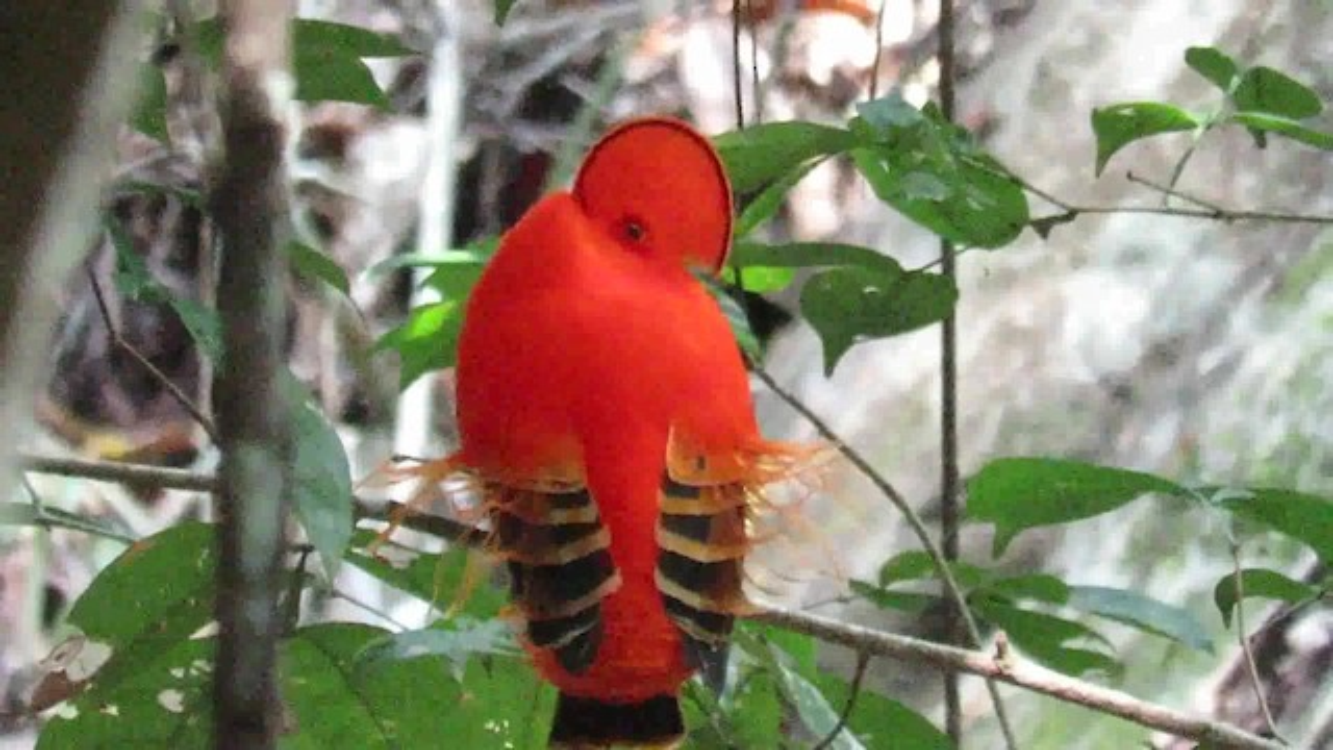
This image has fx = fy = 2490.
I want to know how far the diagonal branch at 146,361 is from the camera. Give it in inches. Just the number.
39.2

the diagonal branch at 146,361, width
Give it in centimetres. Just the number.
0.4

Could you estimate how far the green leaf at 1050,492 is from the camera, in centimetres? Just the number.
94.6

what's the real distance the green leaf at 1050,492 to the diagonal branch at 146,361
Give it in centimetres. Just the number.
36.0

